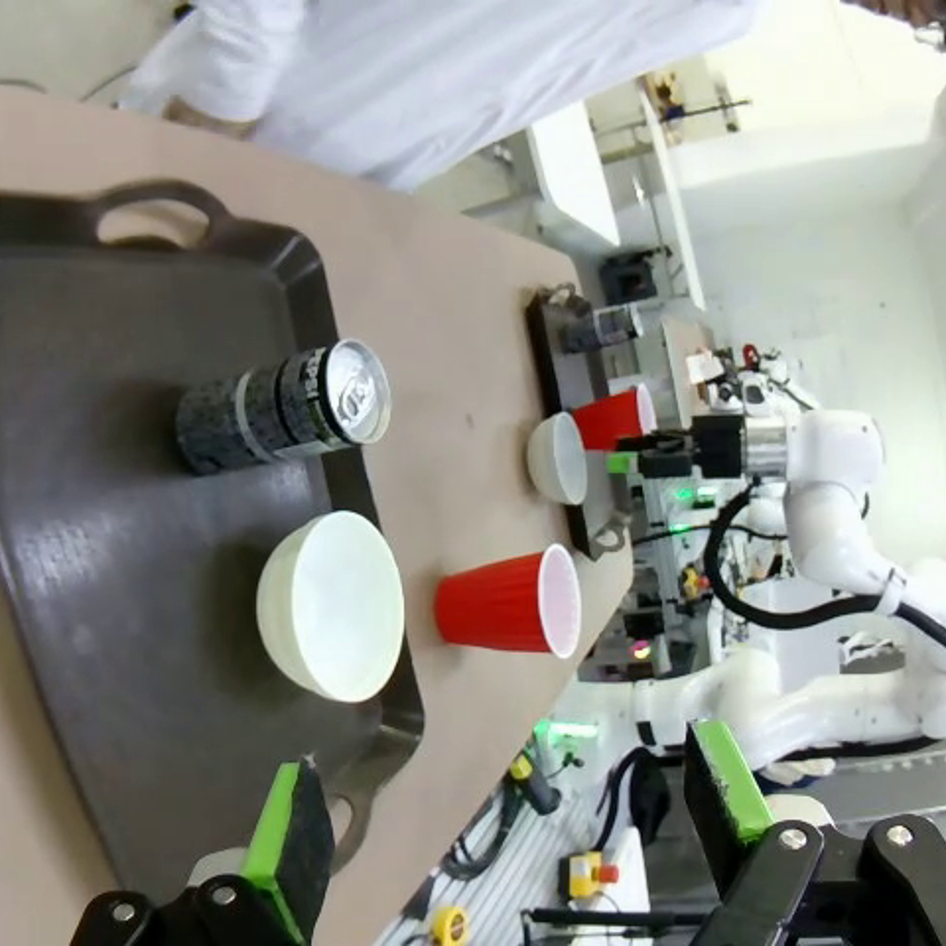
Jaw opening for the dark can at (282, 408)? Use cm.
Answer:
4.8 cm or so.
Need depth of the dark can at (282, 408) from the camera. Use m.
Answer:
Close to 0.332 m.
